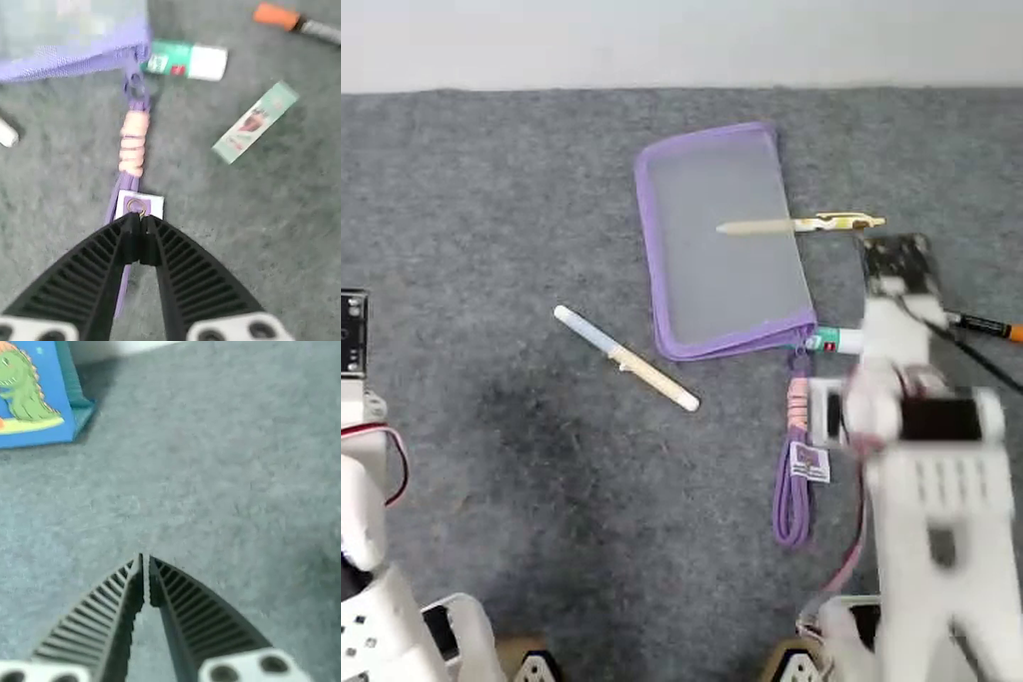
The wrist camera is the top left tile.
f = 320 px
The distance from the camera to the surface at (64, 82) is 216 millimetres.
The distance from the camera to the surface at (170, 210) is 214 millimetres.
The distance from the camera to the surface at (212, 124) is 216 millimetres.
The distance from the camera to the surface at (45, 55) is 212 millimetres.
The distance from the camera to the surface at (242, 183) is 215 millimetres.
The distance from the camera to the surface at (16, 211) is 212 millimetres.
